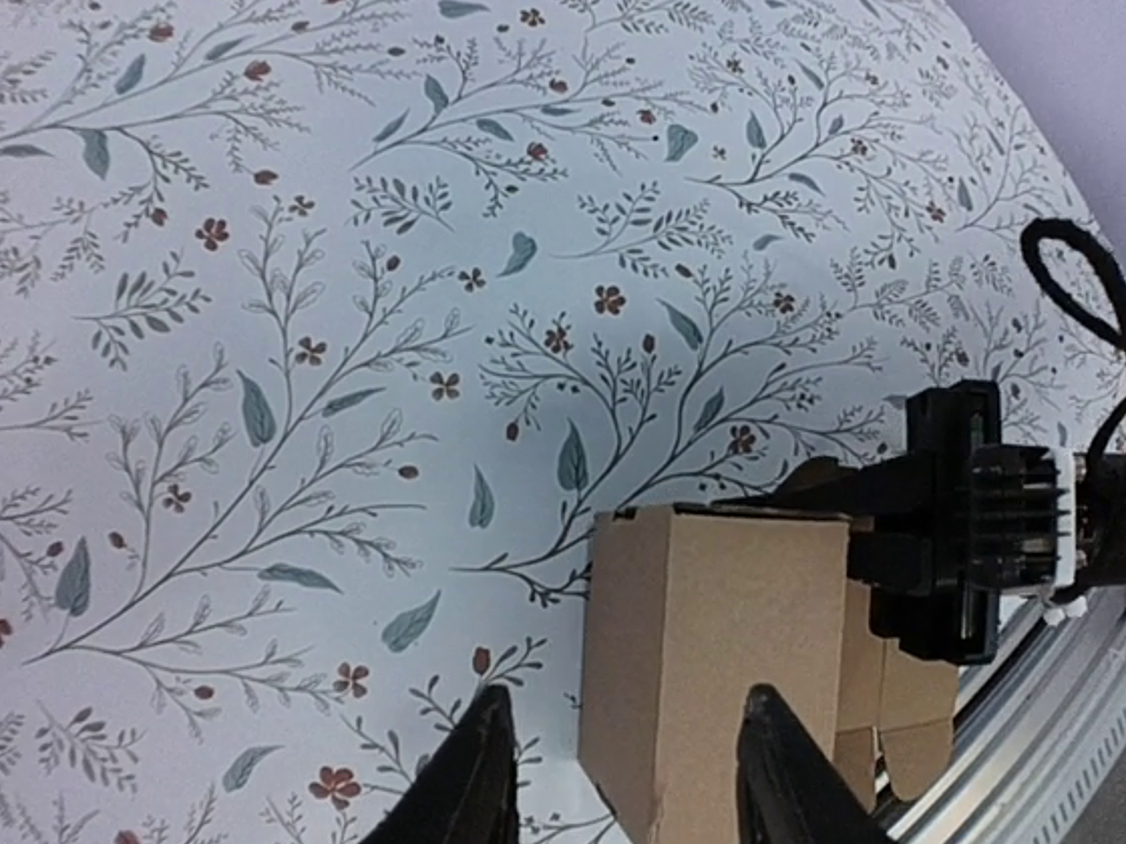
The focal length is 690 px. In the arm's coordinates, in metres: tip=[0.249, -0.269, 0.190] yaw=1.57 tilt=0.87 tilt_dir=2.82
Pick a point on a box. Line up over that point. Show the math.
Box: pixel (710, 601)
Going straight down, the gripper lands at: (462, 654)
Gap right in the picture ≈ 0.055 m
Gap up in the picture ≈ 0.021 m
Picture right, in the arm's axes = (cos(yaw), sin(yaw)) = (cos(1.57), sin(1.57)) = (0.001, 1.000)
Picture up, in the arm's axes = (-sin(yaw), cos(yaw)) = (-1.000, 0.001)
Move = gap right * picture right + gap up * picture up = 0.055 * (0.001, 1.000) + 0.021 * (-1.000, 0.001) = (-0.021, 0.055) m
Target = tip + move = (0.249, -0.269) + (-0.021, 0.055) = (0.228, -0.214) m
Length of the move = sqrt((-0.021)^2 + 0.055^2) = 0.059 m
Lined up already (within 0.02 m)? 0.059 >= 0.02, so no
